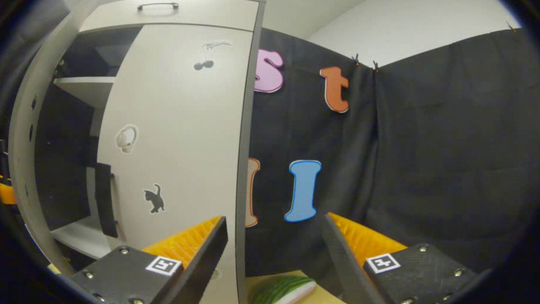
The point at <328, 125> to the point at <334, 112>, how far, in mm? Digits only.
85
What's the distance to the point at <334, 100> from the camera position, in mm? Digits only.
834
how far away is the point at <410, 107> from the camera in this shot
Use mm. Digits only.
746
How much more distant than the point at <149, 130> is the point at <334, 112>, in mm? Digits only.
573
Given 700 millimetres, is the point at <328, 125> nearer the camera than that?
No
